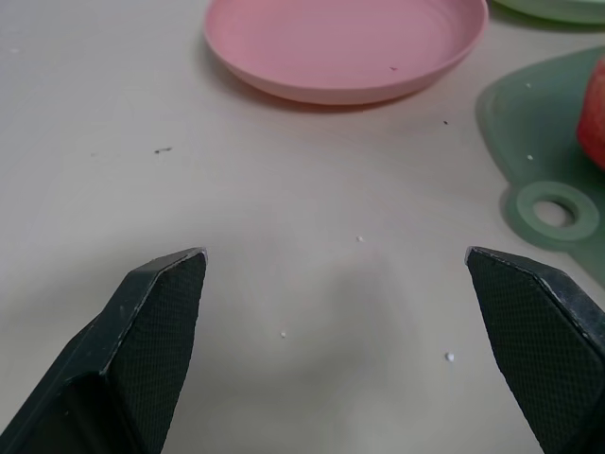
Question: how much further back is the point at (320, 130) compared to the point at (527, 207)
Answer: 4.5 cm more distance.

Question: How far apart, point to point, are the point at (527, 207) and the point at (505, 169)?
Answer: Roughly 2.6 cm in a straight line.

Question: closest to cam between the point at (382, 348) and the point at (505, 169)?
Answer: The point at (382, 348), I think.

Question: Quick one: the point at (162, 376) or the point at (234, 103), which is farther out from the camera?
Answer: Probably the point at (234, 103).

Question: what depth is the point at (136, 415) at
Answer: 6.1 cm from the camera.

